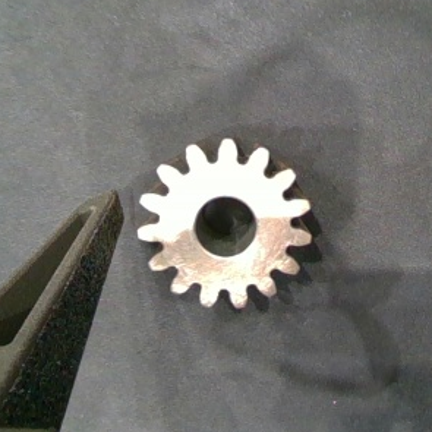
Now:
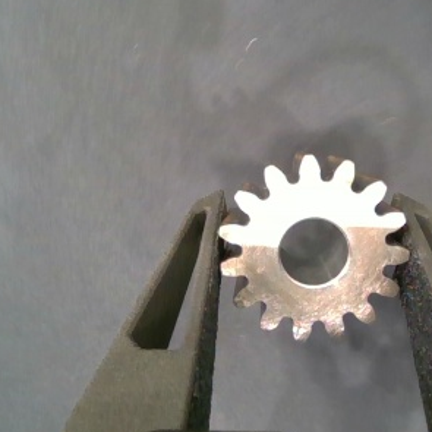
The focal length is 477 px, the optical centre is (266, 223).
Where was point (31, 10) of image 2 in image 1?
out of view
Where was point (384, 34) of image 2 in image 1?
out of view
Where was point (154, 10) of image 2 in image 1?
out of view
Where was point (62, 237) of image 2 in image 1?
out of view
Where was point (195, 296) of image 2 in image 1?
on the gripper
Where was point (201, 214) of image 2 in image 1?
on the gripper
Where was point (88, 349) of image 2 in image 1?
out of view
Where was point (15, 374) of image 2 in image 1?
out of view
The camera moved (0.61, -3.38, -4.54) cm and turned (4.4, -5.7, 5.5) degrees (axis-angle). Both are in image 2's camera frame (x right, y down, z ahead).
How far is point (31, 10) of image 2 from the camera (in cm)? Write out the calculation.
Same point in image 1: out of view, so can't triangulate
Estimated depth ≈ 17.5 cm
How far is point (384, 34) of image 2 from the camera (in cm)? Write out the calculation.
Same point in image 1: out of view, so can't triangulate
Estimated depth ≈ 17.4 cm
